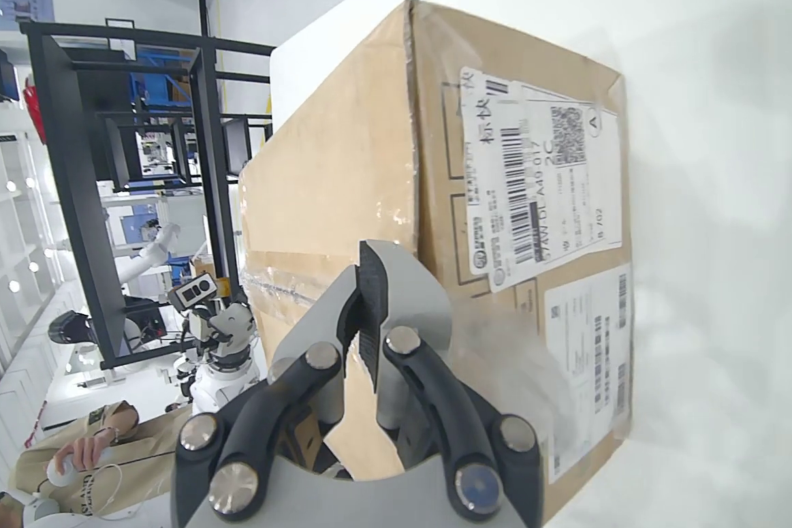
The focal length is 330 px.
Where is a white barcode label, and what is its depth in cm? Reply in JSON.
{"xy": [541, 154], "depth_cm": 13.9}
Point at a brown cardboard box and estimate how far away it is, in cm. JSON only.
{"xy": [368, 159], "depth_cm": 11.9}
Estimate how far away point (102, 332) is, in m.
0.775
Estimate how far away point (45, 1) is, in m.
2.474
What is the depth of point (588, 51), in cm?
19.0
